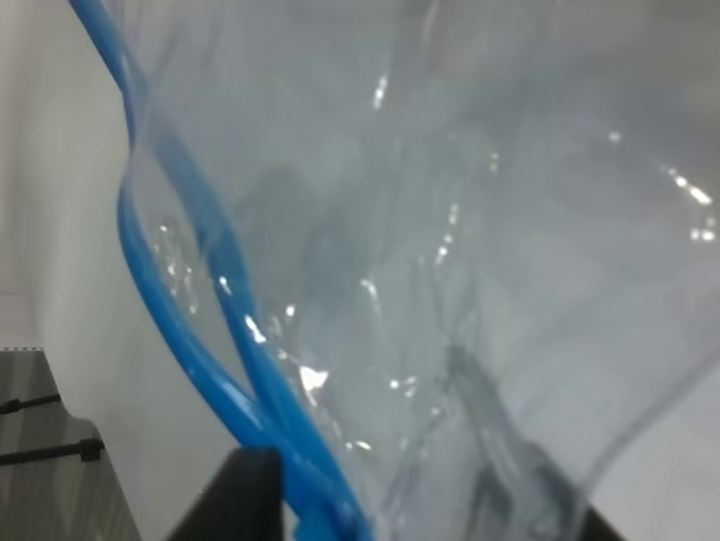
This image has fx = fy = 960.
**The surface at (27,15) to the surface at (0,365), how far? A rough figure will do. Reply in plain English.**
About 357 centimetres, straight-line.

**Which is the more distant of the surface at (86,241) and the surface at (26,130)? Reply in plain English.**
The surface at (26,130), it's more distant.

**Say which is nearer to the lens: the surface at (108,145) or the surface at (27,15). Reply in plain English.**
That's the surface at (108,145).

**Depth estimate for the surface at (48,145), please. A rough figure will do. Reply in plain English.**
Around 55 centimetres.

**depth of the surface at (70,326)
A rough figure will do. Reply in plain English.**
About 50 centimetres.

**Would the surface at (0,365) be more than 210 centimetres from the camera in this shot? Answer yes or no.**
yes

